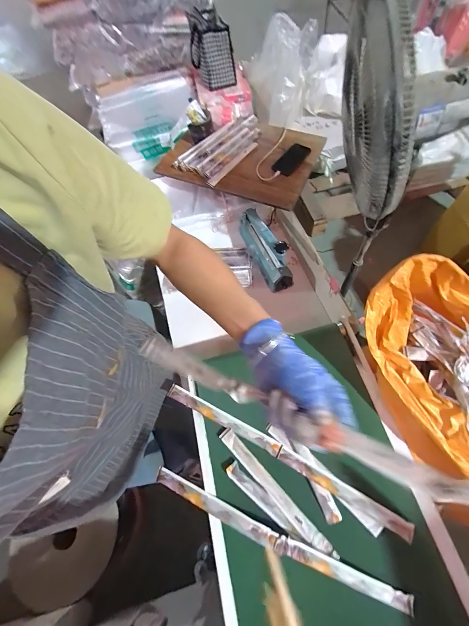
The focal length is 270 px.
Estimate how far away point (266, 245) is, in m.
0.84
